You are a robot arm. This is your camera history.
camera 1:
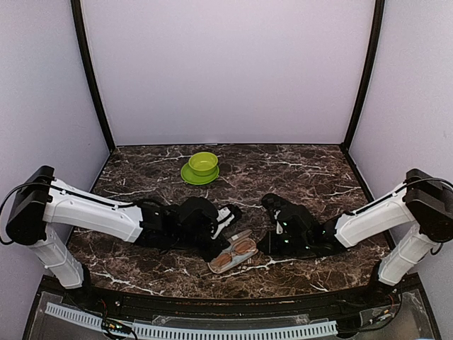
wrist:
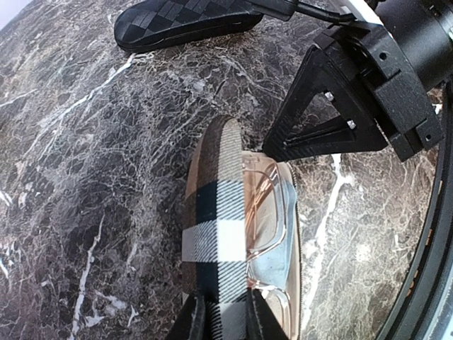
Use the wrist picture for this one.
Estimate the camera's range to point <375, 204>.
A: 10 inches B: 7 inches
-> B
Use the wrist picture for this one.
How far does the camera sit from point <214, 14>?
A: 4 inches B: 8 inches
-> B
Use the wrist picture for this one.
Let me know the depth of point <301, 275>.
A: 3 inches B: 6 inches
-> B
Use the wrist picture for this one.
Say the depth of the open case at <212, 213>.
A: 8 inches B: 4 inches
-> B
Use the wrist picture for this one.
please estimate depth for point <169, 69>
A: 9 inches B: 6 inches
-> A
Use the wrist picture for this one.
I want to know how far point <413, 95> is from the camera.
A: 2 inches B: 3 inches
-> B
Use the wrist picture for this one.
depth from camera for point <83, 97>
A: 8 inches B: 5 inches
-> A
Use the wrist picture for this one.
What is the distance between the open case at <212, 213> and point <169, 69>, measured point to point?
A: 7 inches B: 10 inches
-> A
